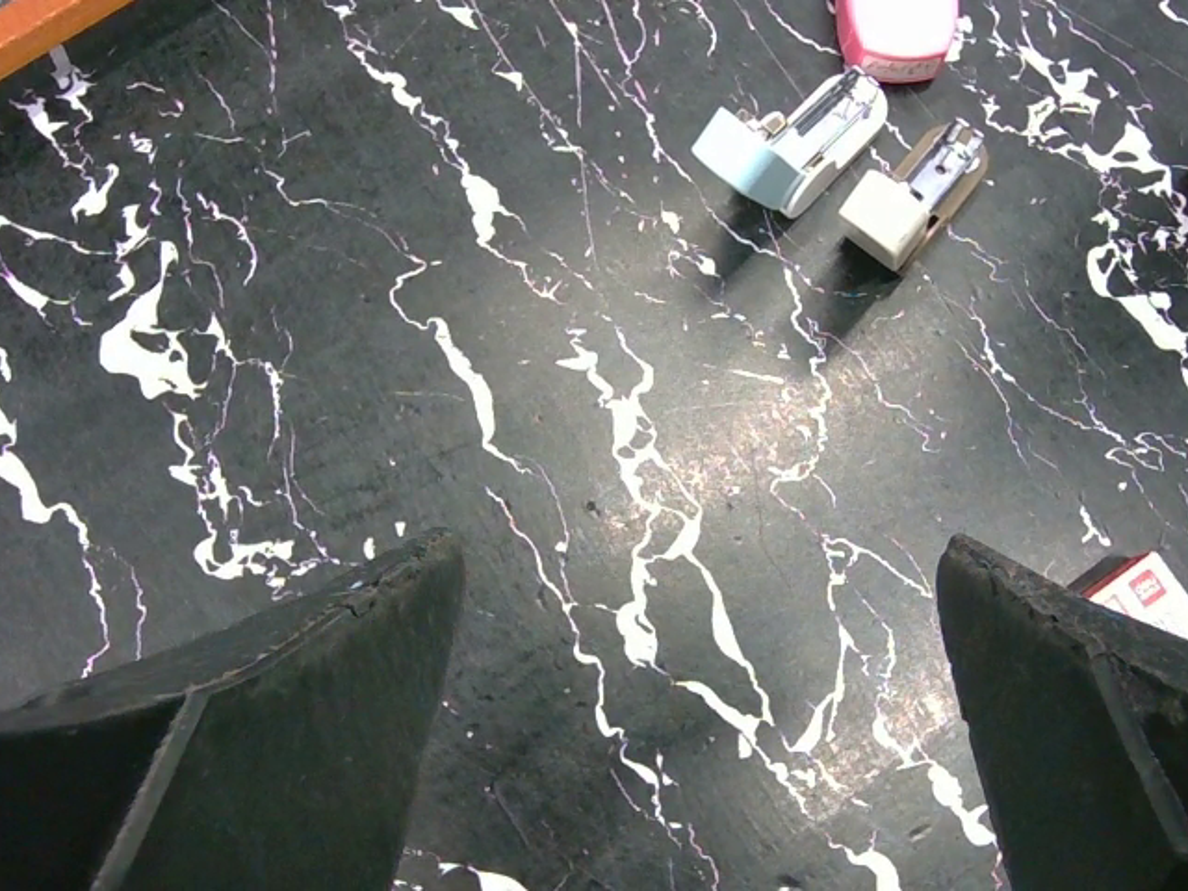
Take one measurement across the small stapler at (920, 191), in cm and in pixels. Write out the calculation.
Actual size ≈ 2.8 cm
Edges: (895, 167), (950, 219)
Size in pixels = √((950 - 895)² + (219 - 167)²) = 76 px
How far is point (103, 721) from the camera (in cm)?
6.3
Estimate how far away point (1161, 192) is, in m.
0.307
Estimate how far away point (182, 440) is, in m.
0.267
